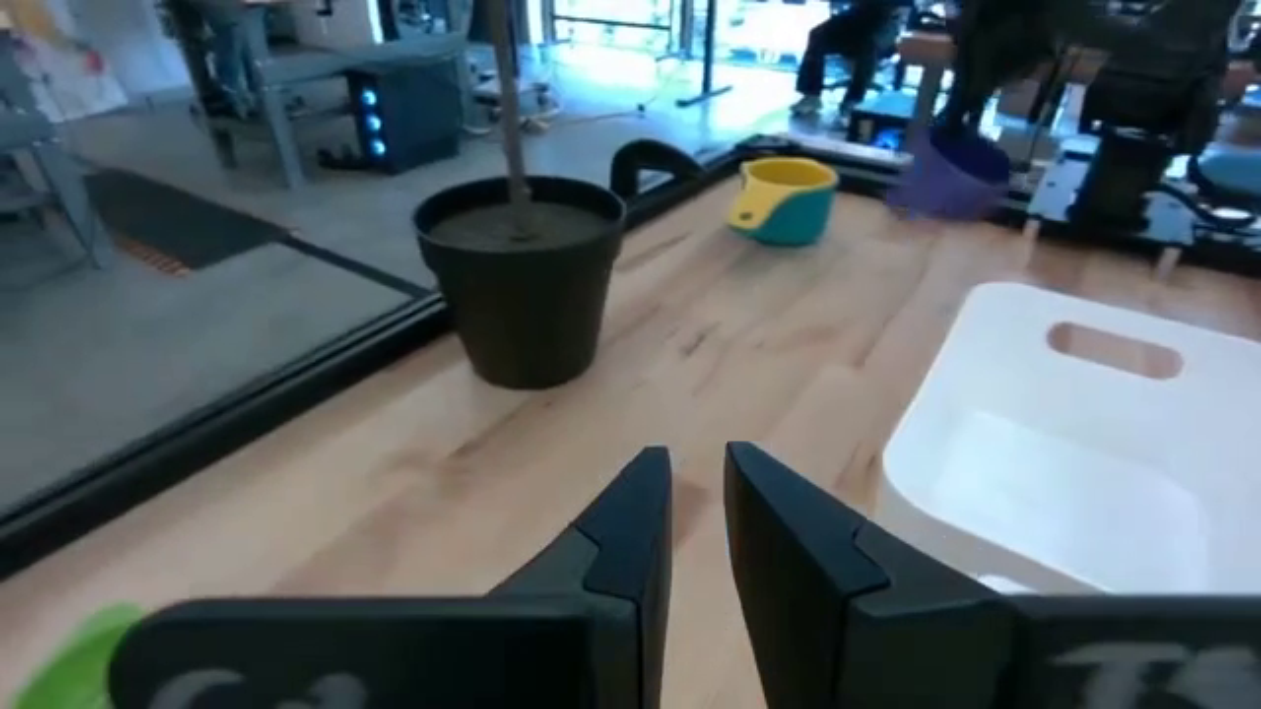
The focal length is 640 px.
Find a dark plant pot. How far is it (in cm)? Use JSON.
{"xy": [523, 288], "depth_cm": 34.0}
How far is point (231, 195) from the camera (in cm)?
304.6
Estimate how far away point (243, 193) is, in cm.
307.3
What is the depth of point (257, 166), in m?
3.424
